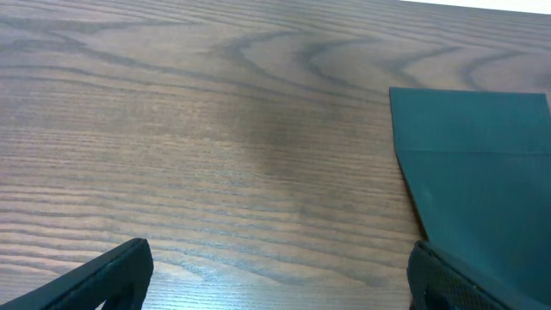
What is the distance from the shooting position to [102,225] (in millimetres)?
274

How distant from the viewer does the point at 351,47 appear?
344mm

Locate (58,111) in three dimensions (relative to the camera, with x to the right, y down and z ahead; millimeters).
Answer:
(-237, -48, 299)

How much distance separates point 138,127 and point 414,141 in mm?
308

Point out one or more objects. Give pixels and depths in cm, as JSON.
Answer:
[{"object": "lid", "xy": [482, 173], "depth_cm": 30.4}]

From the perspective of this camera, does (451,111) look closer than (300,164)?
No

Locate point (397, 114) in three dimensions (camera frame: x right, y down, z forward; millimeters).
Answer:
(140, -47, 325)

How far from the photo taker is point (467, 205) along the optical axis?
288mm

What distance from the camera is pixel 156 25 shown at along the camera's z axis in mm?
333

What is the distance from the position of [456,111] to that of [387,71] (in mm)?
95

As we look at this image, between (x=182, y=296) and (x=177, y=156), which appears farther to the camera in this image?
(x=177, y=156)

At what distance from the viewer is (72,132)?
0.295 m

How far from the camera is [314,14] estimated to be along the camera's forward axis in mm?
353

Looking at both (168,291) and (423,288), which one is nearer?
(423,288)

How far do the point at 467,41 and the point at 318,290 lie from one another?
0.358 metres

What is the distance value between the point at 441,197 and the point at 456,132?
9.0 cm

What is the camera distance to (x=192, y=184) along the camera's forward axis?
29.0 centimetres

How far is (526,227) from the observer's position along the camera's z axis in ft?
0.948
